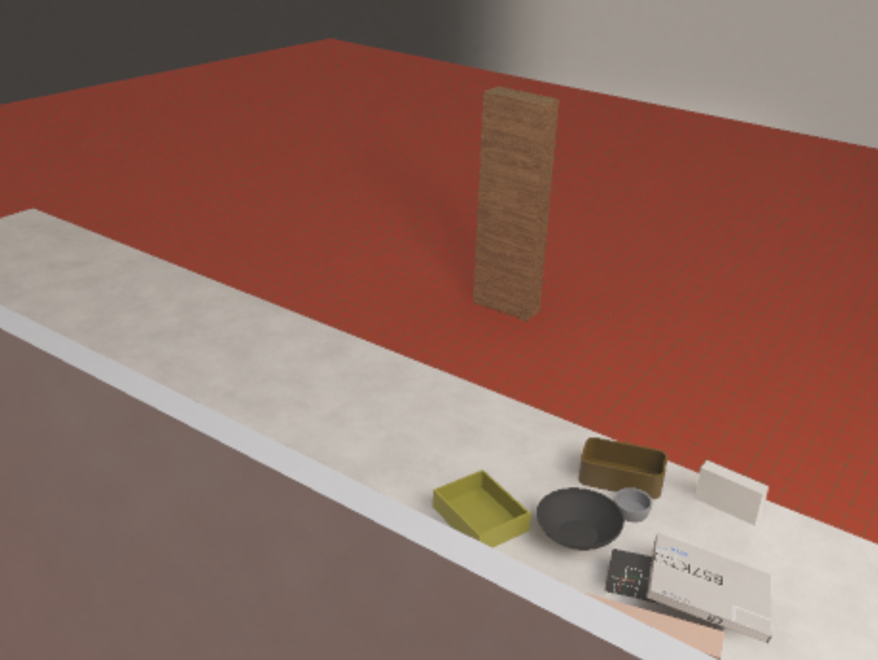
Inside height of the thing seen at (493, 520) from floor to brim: 1.1 inches
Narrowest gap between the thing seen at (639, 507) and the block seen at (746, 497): 2.8 inches
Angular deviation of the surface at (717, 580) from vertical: 79 degrees
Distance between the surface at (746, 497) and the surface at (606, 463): 7.9 inches
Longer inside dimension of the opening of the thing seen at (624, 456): 4.3 inches
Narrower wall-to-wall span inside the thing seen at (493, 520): 2.9 inches
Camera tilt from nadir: 61 degrees
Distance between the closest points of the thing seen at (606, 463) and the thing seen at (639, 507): 0.4 inches
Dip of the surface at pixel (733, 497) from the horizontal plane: 90 degrees
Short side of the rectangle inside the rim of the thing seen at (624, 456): 2.2 inches
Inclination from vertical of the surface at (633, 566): 90 degrees
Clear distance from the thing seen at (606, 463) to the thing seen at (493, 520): 4.8 inches
